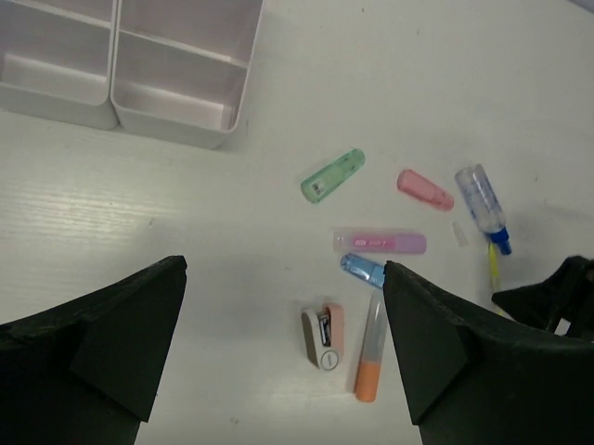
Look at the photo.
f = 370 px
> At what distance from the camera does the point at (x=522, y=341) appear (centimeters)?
6.6 centimeters
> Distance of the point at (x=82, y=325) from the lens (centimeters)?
8.0 centimeters
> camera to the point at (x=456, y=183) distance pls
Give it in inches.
18.8 inches
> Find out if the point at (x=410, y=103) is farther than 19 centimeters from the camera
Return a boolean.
true
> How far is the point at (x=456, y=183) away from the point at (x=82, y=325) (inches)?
18.8 inches
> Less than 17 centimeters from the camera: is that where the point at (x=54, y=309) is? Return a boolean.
true
